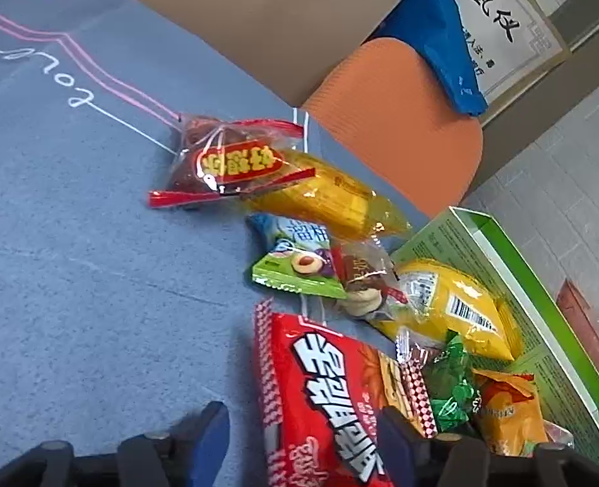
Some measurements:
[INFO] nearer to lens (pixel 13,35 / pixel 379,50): pixel 13,35
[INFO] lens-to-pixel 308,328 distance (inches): 7.3
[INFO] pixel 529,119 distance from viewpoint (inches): 44.1
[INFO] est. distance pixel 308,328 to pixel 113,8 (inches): 13.2
